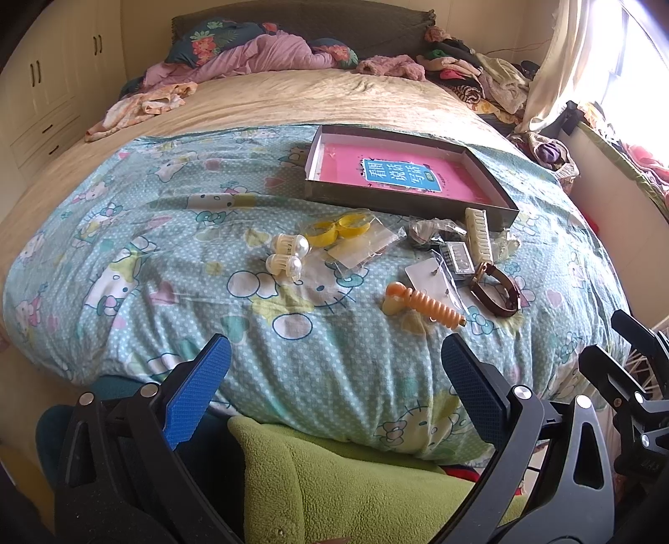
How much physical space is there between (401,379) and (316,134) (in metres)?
0.383

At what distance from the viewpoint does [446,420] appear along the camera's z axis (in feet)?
0.643

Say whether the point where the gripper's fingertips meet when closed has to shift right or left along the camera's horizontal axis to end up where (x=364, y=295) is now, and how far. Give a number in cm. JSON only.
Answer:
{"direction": "right", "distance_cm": 2.9}

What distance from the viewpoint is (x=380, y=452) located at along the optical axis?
0.213 metres

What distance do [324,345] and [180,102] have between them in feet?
3.469

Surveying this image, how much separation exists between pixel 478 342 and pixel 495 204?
0.828 ft

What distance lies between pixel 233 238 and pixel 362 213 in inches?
5.83

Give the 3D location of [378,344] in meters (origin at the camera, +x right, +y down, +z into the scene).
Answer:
(0.039, 0.067, 0.216)

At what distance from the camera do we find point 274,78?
0.967 m

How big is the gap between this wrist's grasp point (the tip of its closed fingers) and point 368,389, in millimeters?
103

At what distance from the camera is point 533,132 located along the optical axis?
116.6cm

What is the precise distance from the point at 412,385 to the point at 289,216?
0.223 meters

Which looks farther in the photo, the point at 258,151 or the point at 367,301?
the point at 258,151

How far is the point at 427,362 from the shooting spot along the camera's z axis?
0.210 meters

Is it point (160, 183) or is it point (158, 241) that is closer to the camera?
point (158, 241)

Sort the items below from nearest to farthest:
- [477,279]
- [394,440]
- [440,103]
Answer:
[394,440]
[477,279]
[440,103]

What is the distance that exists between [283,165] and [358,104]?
468 mm

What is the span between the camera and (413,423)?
7.79 inches

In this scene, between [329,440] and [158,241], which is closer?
[329,440]

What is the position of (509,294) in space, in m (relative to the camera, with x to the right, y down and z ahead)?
(0.213, 0.034, 0.258)

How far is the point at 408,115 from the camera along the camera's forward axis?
66.1 cm

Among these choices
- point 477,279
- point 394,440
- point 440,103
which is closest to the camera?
point 394,440

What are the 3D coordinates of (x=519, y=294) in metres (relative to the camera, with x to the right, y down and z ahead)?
(0.220, 0.032, 0.246)

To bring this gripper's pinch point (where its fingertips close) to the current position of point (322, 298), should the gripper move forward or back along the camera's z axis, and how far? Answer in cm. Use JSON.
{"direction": "forward", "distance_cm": 10.9}

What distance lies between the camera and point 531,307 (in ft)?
0.802

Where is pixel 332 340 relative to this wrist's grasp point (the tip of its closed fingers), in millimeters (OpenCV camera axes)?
(-1, 28, 87)

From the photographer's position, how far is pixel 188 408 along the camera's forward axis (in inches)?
2.66
